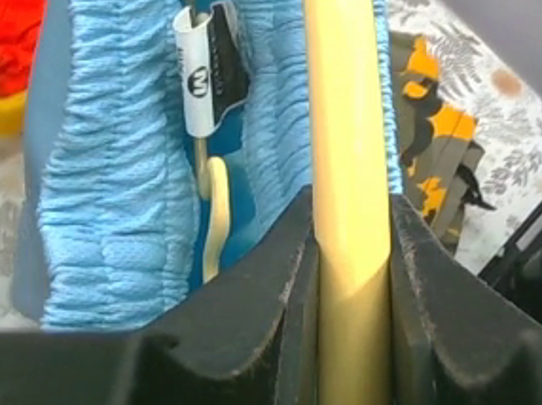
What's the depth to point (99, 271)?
17.1 centimeters
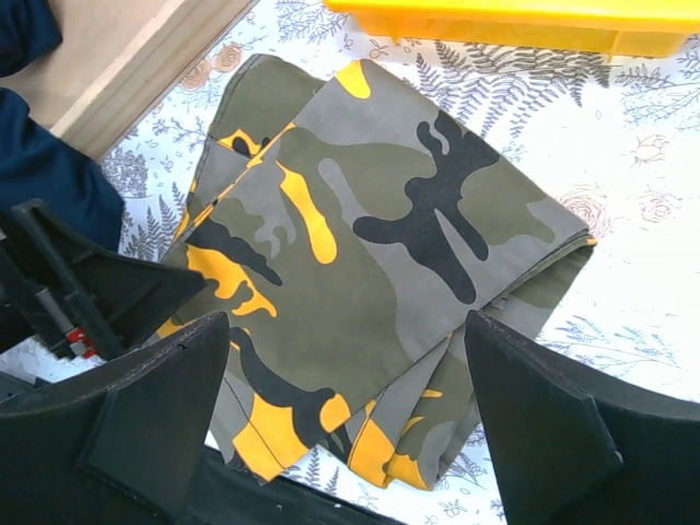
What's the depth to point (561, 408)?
8.1 centimeters
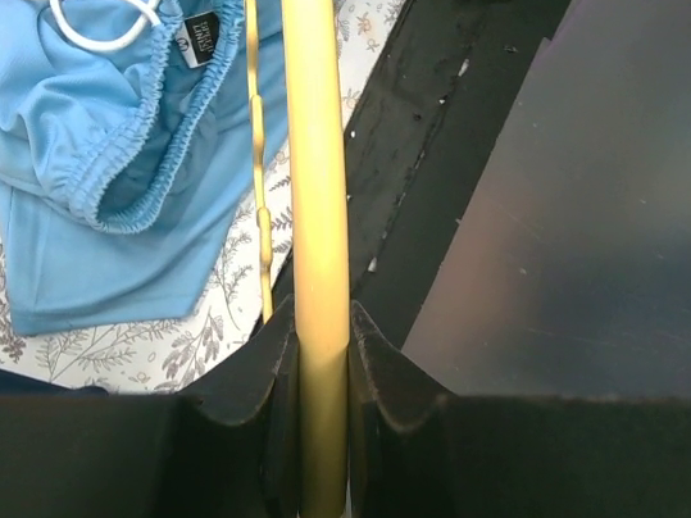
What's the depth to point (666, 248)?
48.8 centimeters
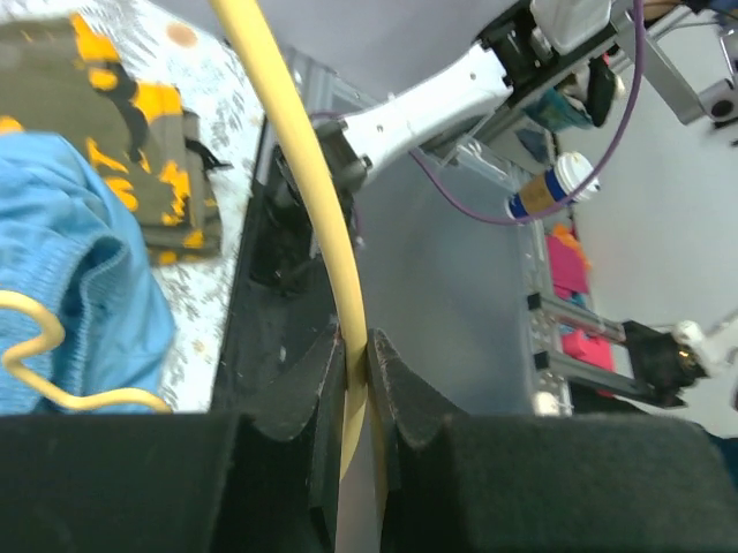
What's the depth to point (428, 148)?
75.9 centimeters
